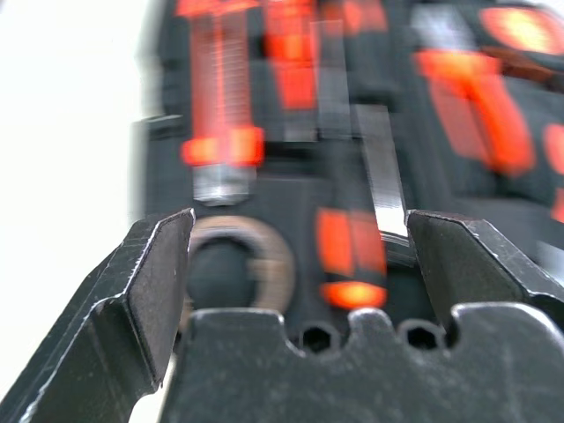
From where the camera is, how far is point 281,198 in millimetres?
161

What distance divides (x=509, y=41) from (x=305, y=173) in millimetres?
187

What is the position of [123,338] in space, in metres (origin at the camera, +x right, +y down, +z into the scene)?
(-0.027, 0.023, 0.060)

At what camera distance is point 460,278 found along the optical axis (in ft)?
0.248

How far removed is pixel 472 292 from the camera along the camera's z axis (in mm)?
71

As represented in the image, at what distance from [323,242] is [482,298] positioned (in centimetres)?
9.0

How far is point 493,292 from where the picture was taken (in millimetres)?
65

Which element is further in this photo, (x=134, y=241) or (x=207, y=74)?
(x=207, y=74)

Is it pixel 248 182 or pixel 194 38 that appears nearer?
pixel 248 182

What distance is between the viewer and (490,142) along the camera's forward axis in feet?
0.656

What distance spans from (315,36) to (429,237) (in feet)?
0.539

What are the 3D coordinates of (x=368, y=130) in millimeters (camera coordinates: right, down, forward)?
(49, -42, 188)

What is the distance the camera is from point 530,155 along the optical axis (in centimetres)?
20.0

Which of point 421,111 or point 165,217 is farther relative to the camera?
point 421,111

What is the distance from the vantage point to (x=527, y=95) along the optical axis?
0.725 ft

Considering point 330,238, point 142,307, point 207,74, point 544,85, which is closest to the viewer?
point 142,307

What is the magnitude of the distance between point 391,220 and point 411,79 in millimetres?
94

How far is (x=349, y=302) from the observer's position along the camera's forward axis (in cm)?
14.5

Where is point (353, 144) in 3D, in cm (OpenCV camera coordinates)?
(3.9, -3.3, 18.2)

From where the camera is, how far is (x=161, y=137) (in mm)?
169

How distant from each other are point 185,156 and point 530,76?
23.1 cm

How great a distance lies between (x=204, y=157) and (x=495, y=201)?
152mm

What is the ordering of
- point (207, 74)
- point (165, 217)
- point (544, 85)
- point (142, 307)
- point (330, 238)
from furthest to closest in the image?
point (544, 85) > point (207, 74) > point (330, 238) > point (165, 217) > point (142, 307)
